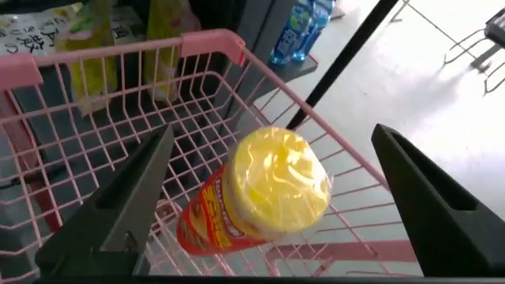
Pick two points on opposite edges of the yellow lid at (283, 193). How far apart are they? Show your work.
Real span ≈ 6.6 cm
Edge pixels: (247, 136), (305, 227)
Span in pixels = sqrt((305 - 247)^2 + (227 - 136)^2) = 108 px
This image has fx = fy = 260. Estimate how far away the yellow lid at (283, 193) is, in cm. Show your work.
Distance = focal length * real span / span in pixels = 260 * 6.6 / 108 = 15.9 cm
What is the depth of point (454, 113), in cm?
207.4
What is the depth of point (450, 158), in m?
1.771
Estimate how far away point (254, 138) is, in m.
0.166
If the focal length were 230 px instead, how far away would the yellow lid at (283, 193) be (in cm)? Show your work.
Distance = focal length * real span / span in pixels = 230 * 6.6 / 108 = 14.1 cm
